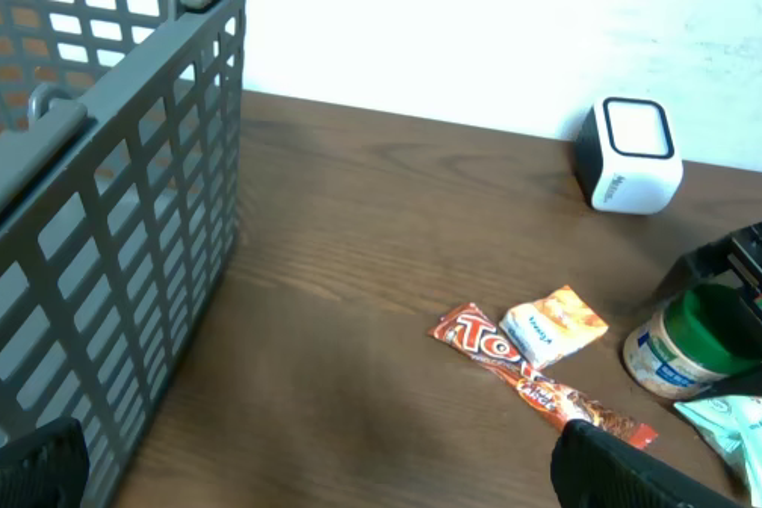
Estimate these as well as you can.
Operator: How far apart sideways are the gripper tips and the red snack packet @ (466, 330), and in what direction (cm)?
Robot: About 12.6 centimetres to the right, I think.
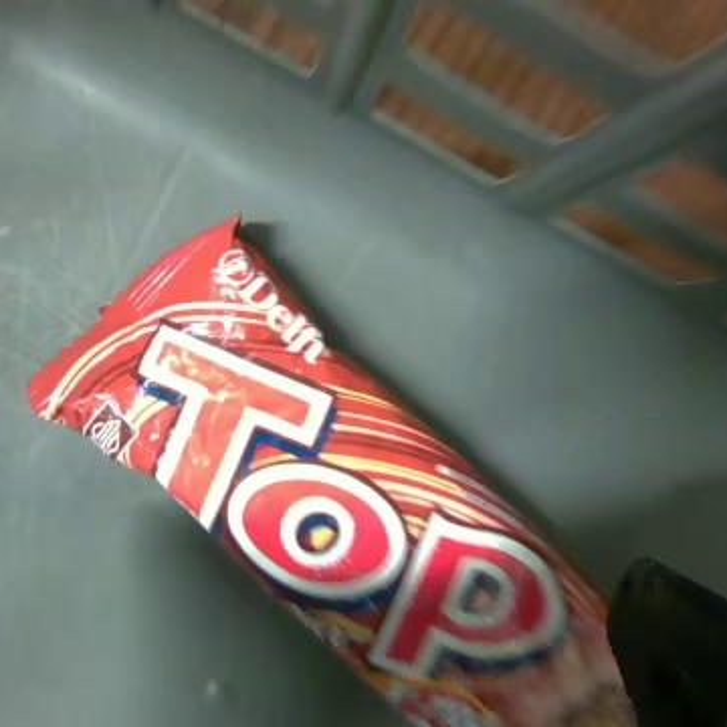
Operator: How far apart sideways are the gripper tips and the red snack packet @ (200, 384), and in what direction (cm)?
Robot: About 1.5 centimetres to the left, I think.
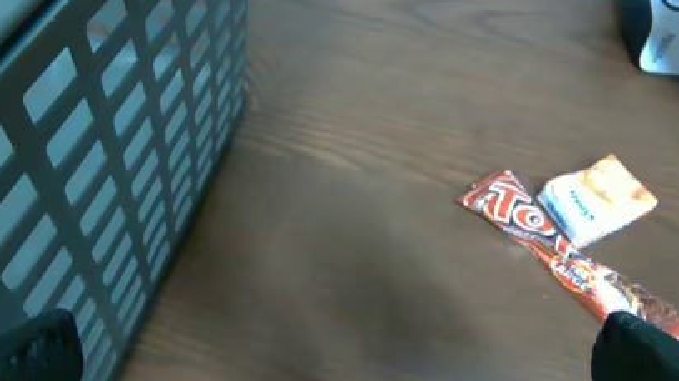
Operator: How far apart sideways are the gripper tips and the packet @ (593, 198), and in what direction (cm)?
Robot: About 19.6 centimetres to the right, I think.
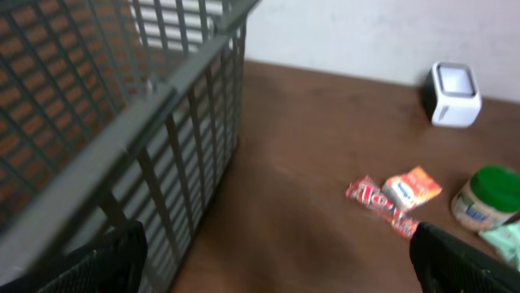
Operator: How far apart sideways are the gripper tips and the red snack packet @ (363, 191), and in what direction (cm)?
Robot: About 13.4 centimetres to the right, I think.
